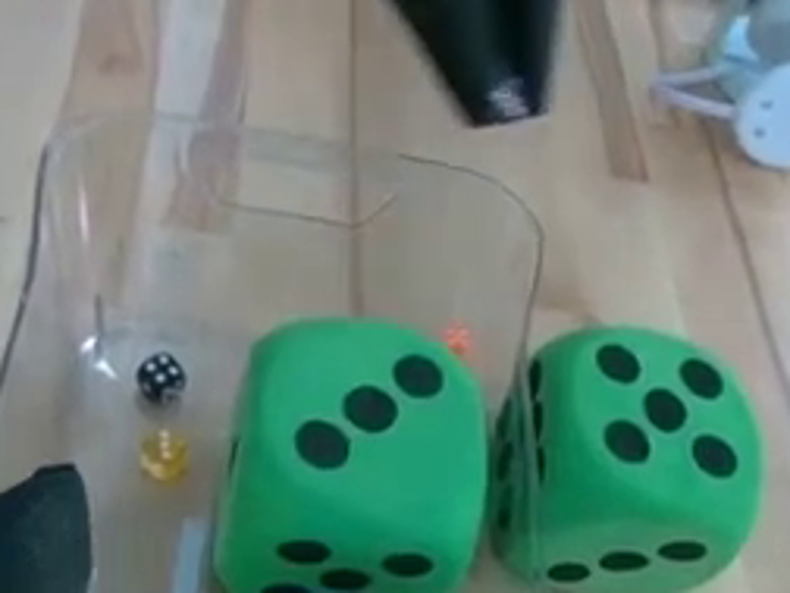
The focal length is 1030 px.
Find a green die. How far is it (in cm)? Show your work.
Location: (352, 506)
Edge pixels: (232, 452), (485, 475)
Apparent span = √((485 - 232)² + (475 - 452)²) = 254 px
True span ≈ 7.9 cm
Depth = focal length · true span / apparent span = 1030 · 7.9 / 254 = 32.0 cm
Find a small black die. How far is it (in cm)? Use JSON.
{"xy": [158, 374], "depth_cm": 39.2}
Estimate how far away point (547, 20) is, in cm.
28.3
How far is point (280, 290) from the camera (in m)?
0.449
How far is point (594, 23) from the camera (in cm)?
62.9
